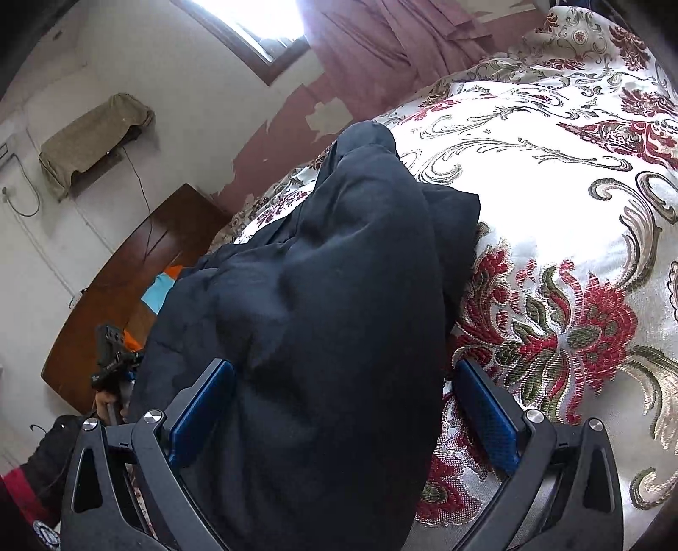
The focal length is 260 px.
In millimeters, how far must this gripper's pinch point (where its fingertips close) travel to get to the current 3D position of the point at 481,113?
273

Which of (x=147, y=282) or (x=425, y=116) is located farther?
(x=147, y=282)

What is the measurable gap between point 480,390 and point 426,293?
3.9cm

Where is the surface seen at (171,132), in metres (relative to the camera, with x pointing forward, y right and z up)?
(1.179, -1.074, 0.980)

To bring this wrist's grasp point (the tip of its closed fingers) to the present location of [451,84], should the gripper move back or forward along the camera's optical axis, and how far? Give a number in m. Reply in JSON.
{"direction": "forward", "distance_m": 0.367}

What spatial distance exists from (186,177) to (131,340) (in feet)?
3.80

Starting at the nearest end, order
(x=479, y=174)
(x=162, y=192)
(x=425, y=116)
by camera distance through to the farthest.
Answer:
(x=479, y=174) → (x=425, y=116) → (x=162, y=192)

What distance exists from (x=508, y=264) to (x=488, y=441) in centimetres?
6.9

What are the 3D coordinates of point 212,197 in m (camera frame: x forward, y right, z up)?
(1.542, -0.870, 0.610)

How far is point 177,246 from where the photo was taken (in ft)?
4.10

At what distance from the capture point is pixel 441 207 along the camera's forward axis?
11.1 cm

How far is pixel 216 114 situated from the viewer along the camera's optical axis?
107.1 centimetres

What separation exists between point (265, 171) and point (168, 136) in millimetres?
777

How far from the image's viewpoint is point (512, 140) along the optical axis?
0.467ft

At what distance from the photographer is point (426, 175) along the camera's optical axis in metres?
0.18

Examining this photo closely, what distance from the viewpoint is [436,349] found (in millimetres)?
86

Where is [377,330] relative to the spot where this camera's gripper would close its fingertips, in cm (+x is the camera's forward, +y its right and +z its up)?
(-4.5, 1.1, 2.2)

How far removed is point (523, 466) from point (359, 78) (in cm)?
114.6

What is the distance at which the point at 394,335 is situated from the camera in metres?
0.08

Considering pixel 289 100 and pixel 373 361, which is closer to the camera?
pixel 373 361

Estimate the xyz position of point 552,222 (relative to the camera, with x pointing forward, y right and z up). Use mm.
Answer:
(85, 94, 29)

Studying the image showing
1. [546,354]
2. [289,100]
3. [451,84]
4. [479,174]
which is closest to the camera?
[546,354]

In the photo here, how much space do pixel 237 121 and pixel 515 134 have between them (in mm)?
1395

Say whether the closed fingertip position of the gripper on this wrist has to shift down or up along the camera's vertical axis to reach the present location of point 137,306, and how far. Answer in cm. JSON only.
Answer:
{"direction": "down", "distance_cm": 5.3}

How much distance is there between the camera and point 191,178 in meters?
1.44

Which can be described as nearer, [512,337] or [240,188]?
[512,337]

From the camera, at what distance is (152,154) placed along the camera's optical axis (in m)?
1.24
